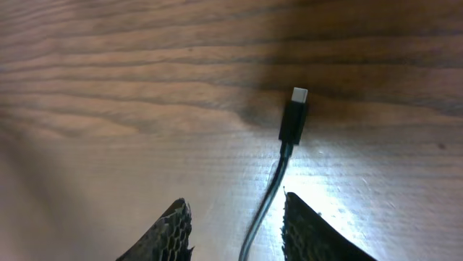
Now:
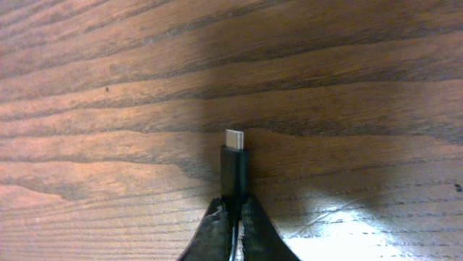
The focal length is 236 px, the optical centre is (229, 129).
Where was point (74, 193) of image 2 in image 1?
[147, 128]
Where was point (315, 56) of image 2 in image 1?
[355, 41]
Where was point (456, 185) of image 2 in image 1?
[441, 145]
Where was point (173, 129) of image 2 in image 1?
[238, 85]
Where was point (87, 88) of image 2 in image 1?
[175, 48]
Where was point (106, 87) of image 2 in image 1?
[190, 48]
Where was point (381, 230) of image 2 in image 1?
[382, 174]
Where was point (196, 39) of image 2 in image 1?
[268, 20]
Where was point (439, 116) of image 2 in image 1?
[438, 94]
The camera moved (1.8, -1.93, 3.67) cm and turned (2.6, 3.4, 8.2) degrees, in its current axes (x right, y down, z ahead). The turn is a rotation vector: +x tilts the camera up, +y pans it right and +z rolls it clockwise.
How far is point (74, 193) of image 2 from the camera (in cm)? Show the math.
Match in image 1: (147, 128)
Lens distortion: small
Without the rotation = (147, 128) rotated by (-2.6, -3.4, -8.2) degrees = (132, 152)
Shift in x = 132 − 74 = 58 px
Pixels from centre = 132 − 229 = -97 px
Depth = (focal length × move right − pixels from centre × move ahead) ÷ shift = (236 × 1.8 − (-97) × 3.67) ÷ 58 = (424.8 − (-355.99)) ÷ 58 = 780.79 ÷ 58 = 13.5 cm
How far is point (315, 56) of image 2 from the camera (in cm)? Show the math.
Match in image 1: (355, 41)
Lens distortion: small
Without the rotation = (355, 41) rotated by (-2.6, -3.4, -8.2) degrees = (323, 40)
Shift in y = 40 − 56 = -16 px
Pixels from centre = 40 − 129 = -89 px
Depth = (focal length × move down − pixels from centre × move ahead) ÷ shift = (236 × (-1.93) − (-89) × 3.67) ÷ (-16) = (-455.48 − (-326.63)) ÷ (-16) = -128.85 ÷ (-16) = 8.1 cm
